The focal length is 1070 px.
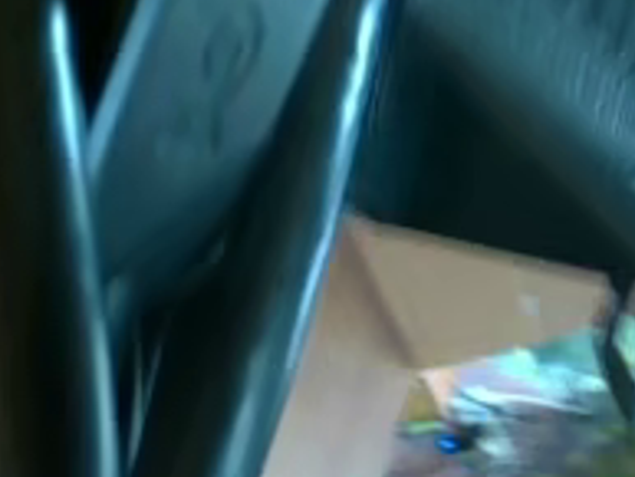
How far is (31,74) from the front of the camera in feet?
0.232

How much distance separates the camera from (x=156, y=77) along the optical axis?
0.078 metres

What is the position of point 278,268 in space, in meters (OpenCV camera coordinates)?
(-0.003, 0.002, 0.083)

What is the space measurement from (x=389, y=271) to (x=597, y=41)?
79.0 centimetres

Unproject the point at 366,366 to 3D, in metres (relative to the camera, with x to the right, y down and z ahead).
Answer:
(0.035, 0.101, 0.848)

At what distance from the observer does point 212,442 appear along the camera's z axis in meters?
0.078

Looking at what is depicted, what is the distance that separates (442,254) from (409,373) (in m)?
0.109

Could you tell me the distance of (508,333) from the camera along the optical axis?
914 mm

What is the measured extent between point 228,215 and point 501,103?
0.046m

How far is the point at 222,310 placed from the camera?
8.2 cm

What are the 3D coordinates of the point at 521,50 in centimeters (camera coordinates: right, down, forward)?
(2.0, -1.9, 11.8)

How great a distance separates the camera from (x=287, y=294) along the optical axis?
83mm

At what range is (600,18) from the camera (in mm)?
123

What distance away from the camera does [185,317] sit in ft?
0.269

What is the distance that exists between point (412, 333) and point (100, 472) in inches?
34.25

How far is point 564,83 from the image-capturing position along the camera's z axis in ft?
0.397
